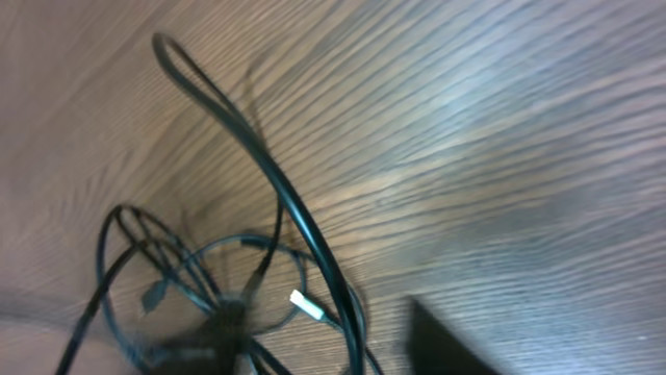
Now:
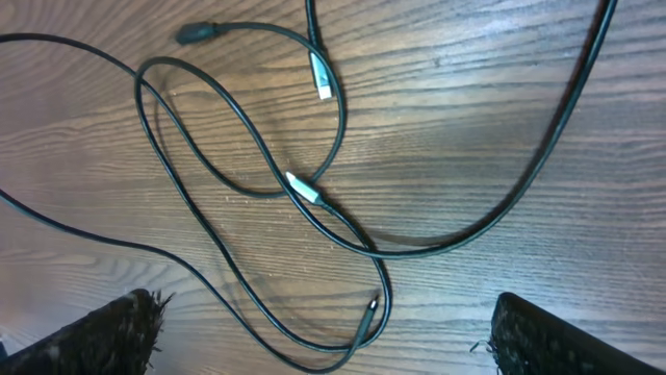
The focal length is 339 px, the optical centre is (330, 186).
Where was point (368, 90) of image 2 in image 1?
[333, 232]
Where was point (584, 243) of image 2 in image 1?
[539, 322]
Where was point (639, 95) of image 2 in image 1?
[526, 202]
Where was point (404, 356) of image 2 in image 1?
out of view
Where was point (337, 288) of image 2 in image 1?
out of view
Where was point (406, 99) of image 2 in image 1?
[364, 233]
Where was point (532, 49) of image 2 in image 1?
[441, 183]
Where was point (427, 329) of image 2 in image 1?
out of view
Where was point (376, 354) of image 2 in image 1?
out of view
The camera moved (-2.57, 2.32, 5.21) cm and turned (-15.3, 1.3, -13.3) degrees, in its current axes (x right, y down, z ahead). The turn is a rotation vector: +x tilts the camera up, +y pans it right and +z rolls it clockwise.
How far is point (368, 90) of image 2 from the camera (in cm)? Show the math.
Same point in image 1: (333, 232)
Lens distortion: small
Corrected for the turn = (333, 232) rotated by (15.3, -1.3, 13.3) degrees = (325, 140)
Disparity in y = 140 - 90 = 50 px
Pixels from centre = 140 - 186 = -46 px
Depth = (focal length × move down - pixels from centre × move ahead) / disparity = (339 × 2.32 - (-46) × 5.21) / 50 = (786.48 - (-239.66)) / 50 = 1026.14 / 50 = 20.5 cm
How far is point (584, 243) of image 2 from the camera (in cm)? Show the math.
Same point in image 1: (539, 322)
Lens distortion: small
Corrected for the turn = (539, 322) rotated by (15.3, -1.3, 13.3) degrees = (489, 263)
Disparity in x = 489 - 584 = -95 px
Pixels from centre = 489 - 330 = 159 px
Depth = (focal length × move right - pixels from centre × move ahead) / disparity = (339 × (-2.57) - 159 × 5.21) / (-95) = (-871.23 - 828.39) / (-95) = -1699.62 / (-95) = 17.9 cm
